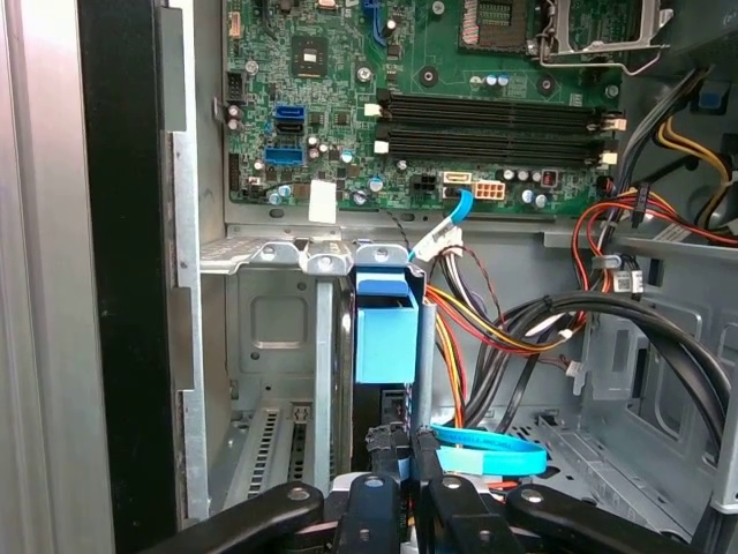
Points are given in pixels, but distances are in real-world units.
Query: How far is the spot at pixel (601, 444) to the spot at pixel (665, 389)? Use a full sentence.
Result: Measured in 3D, the distance from the spot at pixel (601, 444) to the spot at pixel (665, 389) is 5.7cm.
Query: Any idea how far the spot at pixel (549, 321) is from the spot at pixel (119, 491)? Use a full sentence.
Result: The direct distance between the spot at pixel (549, 321) and the spot at pixel (119, 491) works out to 23.3cm.
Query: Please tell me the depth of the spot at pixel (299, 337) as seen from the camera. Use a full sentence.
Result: In camera coordinates, the spot at pixel (299, 337) has a depth of 31.6cm.
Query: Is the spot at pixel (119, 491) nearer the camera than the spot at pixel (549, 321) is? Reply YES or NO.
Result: YES
